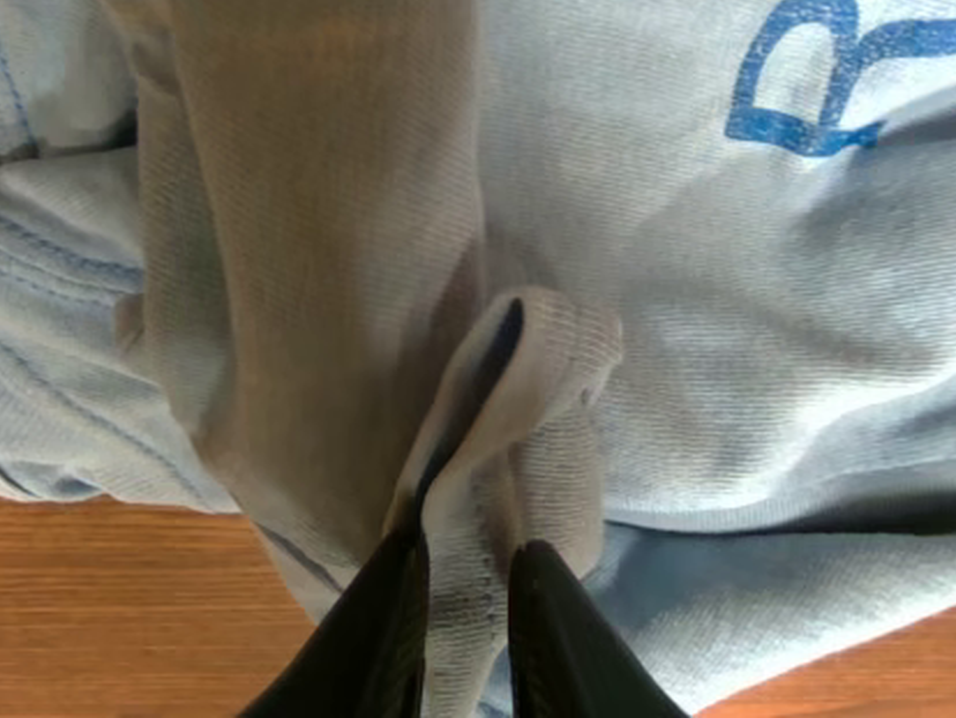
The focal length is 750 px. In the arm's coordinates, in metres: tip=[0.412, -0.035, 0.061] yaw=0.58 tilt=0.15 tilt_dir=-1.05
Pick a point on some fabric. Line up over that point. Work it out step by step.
Fabric: pixel (576, 218)
Going straight down, the gripper lands at: (473, 288)
Error right in the picture ≈ 0.019 m
Error up in the picture ≈ 0.018 m
Picture right, in the arm's axes = (cos(yaw), sin(yaw)) = (cos(0.58), sin(0.58)) = (0.836, 0.548)
Picture up, in the arm's axes = (-sin(yaw), cos(yaw)) = (-0.548, 0.836)
Move = error right · picture right + error up · picture up = 0.019 · (0.836, 0.548) + 0.018 · (-0.548, 0.836) = (0.006, 0.025) m
Goal = tip + move = (0.412, -0.035) + (0.006, 0.025) = (0.418, -0.010) m
Length of the move = √(0.006² + 0.025²) = 0.026 m
Lined up before moving (within 0.02 m)? 0.026 ≥ 0.02, so no
